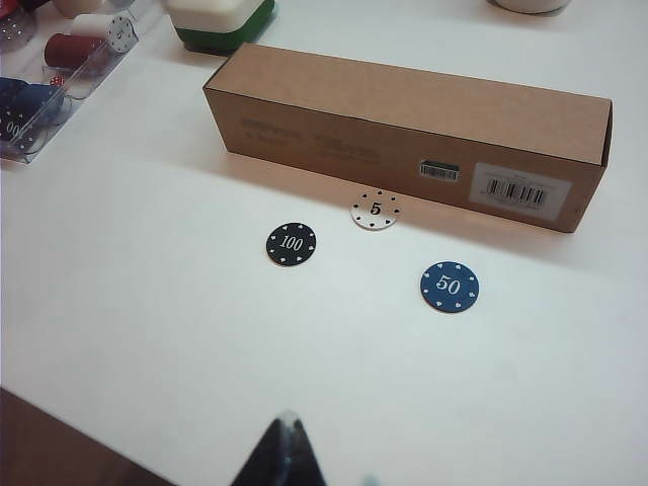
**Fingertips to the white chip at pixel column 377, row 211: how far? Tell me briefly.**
About 27.1 cm straight-line.

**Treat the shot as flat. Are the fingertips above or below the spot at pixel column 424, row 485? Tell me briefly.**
In the shot, the fingertips are above the spot at pixel column 424, row 485.

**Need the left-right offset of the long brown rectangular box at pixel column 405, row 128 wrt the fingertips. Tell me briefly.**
Estimate: 5.5 cm to the right.

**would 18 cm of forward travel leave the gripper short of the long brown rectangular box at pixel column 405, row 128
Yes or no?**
Yes.

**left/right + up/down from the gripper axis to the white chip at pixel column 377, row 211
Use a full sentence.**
The gripper should go 4.0 cm to the right and 8.4 cm down.

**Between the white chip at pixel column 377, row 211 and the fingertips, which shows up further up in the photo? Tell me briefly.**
In the photo, the white chip at pixel column 377, row 211 appears further up.

